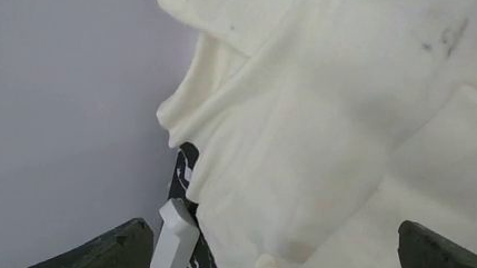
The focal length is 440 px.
**Question:** The white bracket at (174, 249) on the left side of the tool? Write 1 for yes and 0 for no.
**Answer:** 1

**Question:** Along the approach direction, how far is the white bracket at (174, 249) past the fingertips?
**Answer:** 0.110m

